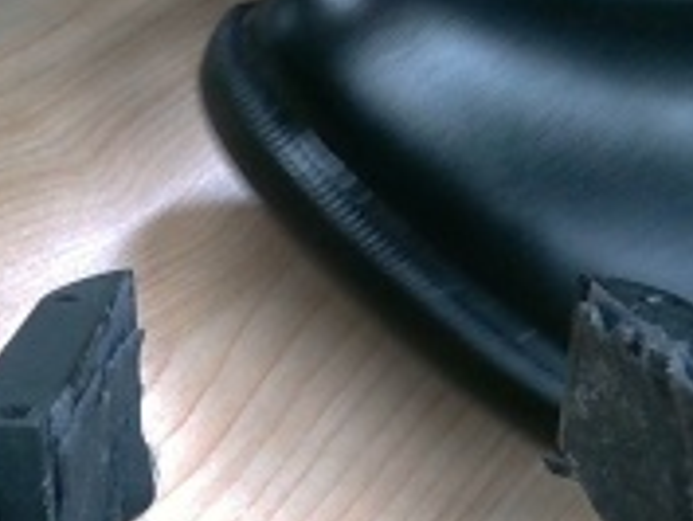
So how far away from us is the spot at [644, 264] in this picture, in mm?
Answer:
around 160 millimetres
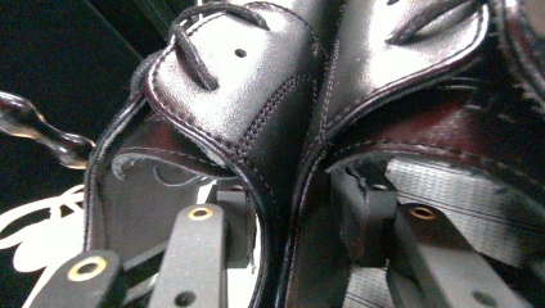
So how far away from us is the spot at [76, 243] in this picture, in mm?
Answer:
around 318 millimetres
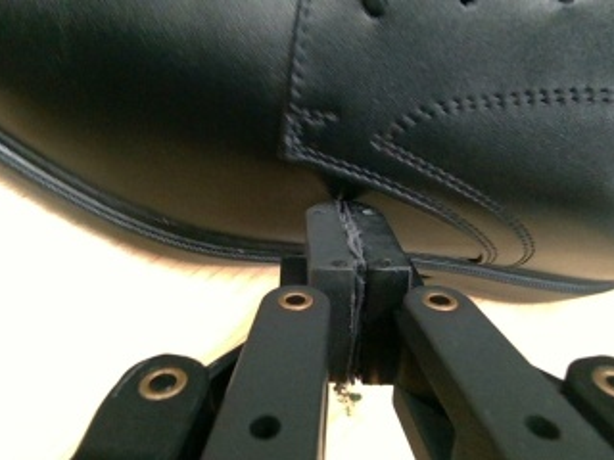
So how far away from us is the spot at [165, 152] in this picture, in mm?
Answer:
around 119 millimetres
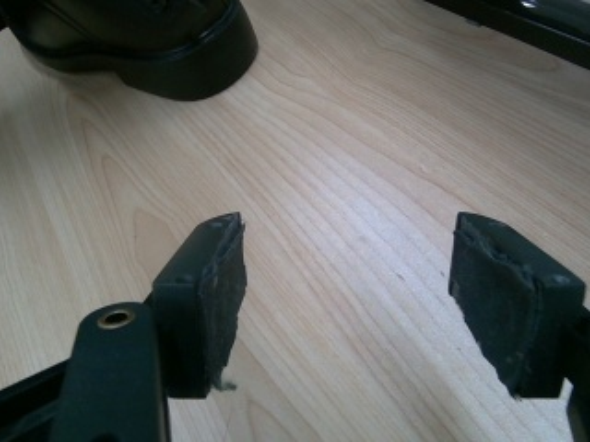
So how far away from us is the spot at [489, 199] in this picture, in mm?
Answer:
around 176 millimetres
